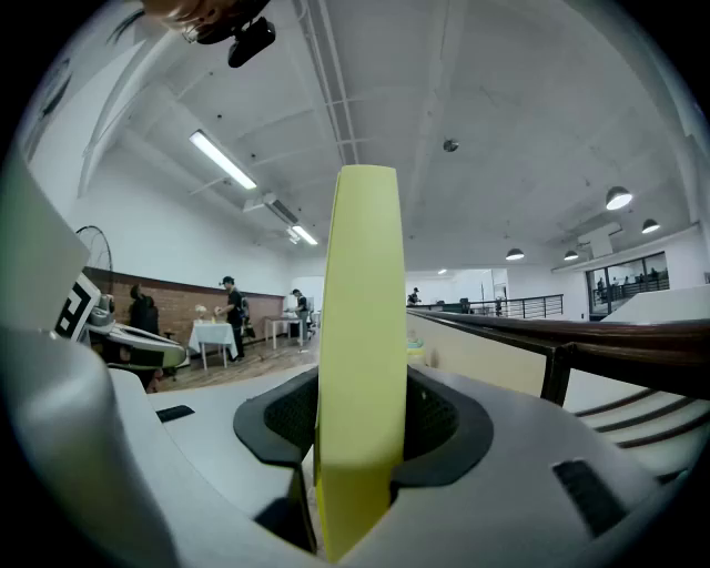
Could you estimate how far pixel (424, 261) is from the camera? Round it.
5.2 metres
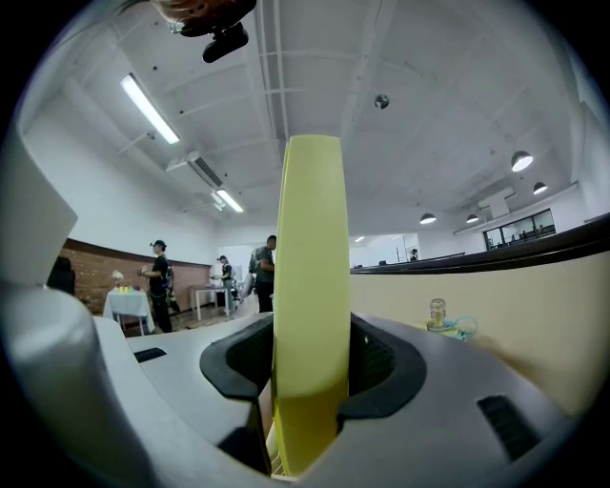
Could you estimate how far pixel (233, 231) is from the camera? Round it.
4.9 metres
